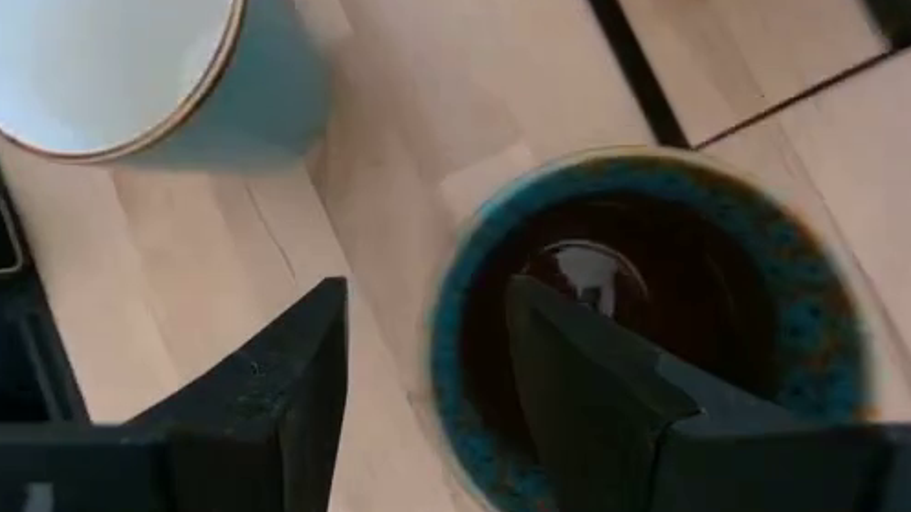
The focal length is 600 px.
If the mug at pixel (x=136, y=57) were pushed to the left in the image, would it end up nearer the photo's centre?
no
Suppose a robot drags the mug a little to the right. Relative to the image, is that toward the centre or away from the centre?
toward the centre
